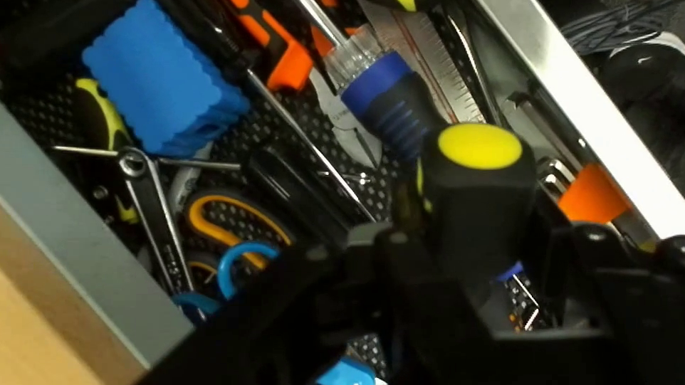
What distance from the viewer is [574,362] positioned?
84mm

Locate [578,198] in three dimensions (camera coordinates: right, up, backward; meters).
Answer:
(0.129, -0.003, -0.274)

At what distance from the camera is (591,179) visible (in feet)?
0.890

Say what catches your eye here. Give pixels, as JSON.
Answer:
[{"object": "drawer", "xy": [565, 77]}, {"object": "blue-and-black handle", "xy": [397, 109]}]

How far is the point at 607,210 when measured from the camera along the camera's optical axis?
271 mm

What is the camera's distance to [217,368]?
3.40 inches

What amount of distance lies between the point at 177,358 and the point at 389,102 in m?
0.180

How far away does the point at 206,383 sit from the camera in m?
0.083

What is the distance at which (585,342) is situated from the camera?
8.8 cm

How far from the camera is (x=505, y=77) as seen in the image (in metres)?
0.269

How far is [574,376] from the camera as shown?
3.20 inches

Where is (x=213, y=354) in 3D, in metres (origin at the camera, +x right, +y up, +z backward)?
(-0.021, -0.027, -0.090)
